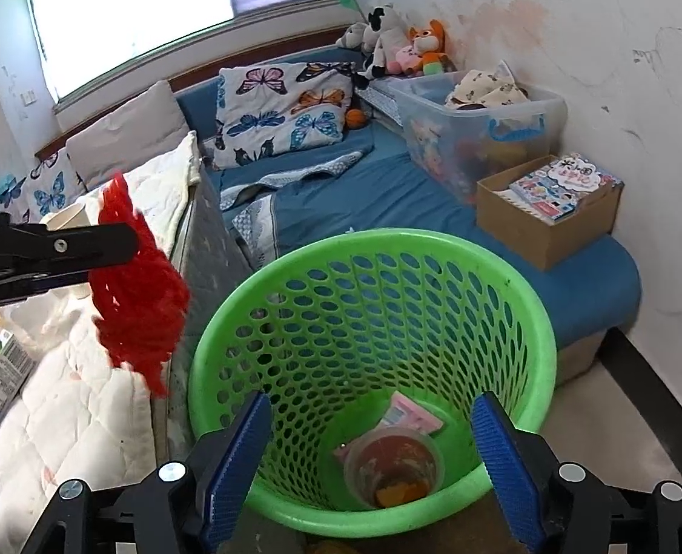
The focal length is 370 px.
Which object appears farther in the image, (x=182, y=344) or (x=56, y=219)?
(x=56, y=219)

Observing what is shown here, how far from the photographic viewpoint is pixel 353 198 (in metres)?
0.976

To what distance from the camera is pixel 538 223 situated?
602 mm

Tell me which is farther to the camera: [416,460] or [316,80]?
[316,80]

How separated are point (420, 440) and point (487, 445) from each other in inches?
10.49

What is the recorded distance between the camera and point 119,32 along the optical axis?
1732 mm

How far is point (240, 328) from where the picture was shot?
327 mm

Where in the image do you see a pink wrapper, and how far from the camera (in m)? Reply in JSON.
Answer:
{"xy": [410, 413], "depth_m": 0.439}

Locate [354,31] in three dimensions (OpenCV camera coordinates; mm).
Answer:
(35, -1118, 1430)

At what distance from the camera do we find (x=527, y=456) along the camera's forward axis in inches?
3.00

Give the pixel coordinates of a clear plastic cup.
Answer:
[392,467]

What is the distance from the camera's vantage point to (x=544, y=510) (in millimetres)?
60

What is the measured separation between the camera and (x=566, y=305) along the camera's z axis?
1.957 ft

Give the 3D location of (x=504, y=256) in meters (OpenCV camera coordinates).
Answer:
(0.325, -0.045, 0.695)

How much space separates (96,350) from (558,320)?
68.7 cm

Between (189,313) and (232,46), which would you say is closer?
(189,313)

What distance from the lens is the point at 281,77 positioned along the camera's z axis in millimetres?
1424

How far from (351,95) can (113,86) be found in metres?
1.625

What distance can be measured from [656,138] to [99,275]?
0.814m
